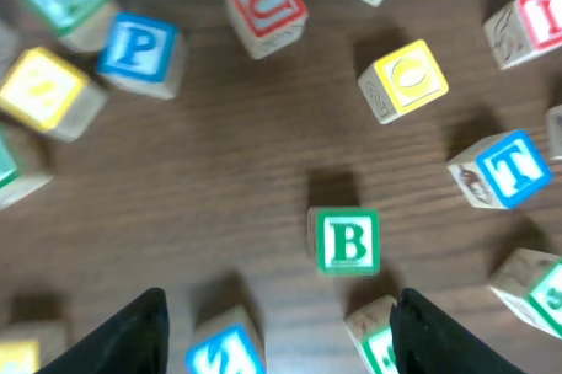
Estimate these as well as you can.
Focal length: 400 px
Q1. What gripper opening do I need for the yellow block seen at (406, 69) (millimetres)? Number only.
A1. 29

